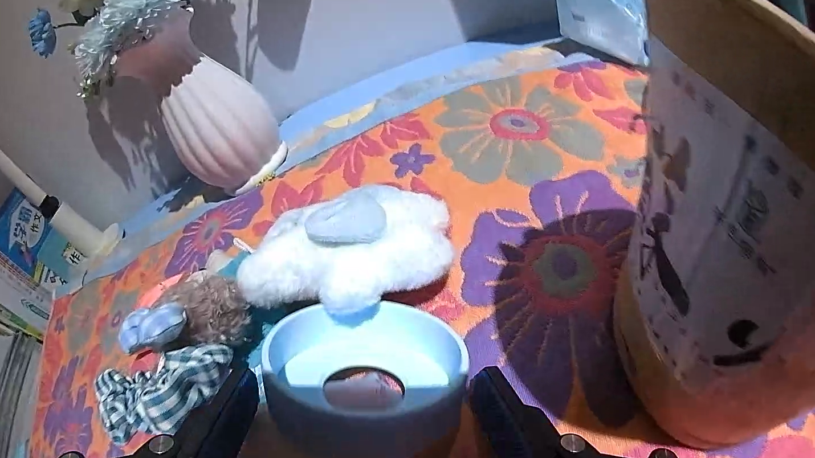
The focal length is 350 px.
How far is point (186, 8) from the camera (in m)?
0.18
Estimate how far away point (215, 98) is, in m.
0.23
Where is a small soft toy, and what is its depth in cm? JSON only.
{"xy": [357, 247], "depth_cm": 13.3}
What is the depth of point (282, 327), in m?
0.12
